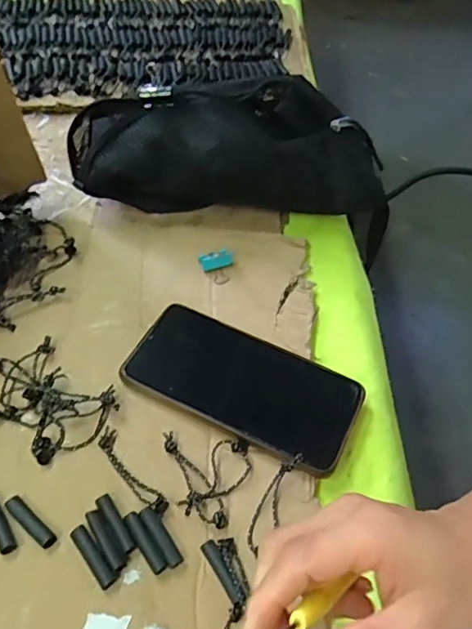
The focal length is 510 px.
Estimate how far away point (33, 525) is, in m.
0.296
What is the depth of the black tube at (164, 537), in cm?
30.2
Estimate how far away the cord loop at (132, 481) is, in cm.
32.3
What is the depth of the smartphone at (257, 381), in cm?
36.4
